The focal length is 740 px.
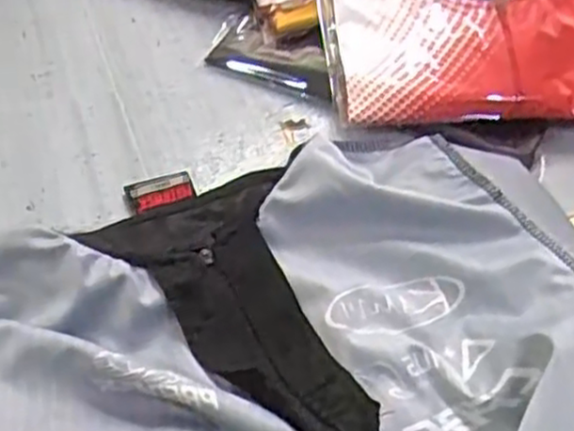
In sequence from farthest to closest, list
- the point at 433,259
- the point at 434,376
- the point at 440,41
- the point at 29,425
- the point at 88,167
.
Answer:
the point at 440,41
the point at 88,167
the point at 433,259
the point at 434,376
the point at 29,425

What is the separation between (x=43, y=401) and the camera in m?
0.329

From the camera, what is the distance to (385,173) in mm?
481

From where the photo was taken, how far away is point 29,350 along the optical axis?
0.343 metres

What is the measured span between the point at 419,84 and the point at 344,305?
0.650 ft

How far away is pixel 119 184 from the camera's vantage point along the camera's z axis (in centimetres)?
45.4

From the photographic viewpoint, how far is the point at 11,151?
1.586 feet

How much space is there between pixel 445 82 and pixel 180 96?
185 millimetres

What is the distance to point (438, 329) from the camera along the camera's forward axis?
0.400m

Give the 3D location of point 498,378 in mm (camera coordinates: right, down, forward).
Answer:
(100, 78, 364)

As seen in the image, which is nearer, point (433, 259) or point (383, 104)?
point (433, 259)

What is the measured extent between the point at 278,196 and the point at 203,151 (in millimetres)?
88

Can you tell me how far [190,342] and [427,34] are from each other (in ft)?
0.963

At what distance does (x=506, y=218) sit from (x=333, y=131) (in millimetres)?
132

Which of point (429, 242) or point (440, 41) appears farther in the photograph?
point (440, 41)

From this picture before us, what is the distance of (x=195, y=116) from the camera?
0.509 meters

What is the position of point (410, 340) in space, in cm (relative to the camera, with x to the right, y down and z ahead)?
(6.3, 6.4, 38.8)

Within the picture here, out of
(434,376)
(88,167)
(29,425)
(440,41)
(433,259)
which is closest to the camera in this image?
(29,425)

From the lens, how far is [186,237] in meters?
0.422

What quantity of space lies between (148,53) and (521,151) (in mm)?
287

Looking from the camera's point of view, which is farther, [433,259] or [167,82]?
[167,82]

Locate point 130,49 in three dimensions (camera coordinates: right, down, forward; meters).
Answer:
(-0.125, -0.132, 0.579)

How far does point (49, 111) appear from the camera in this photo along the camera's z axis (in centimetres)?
51.0
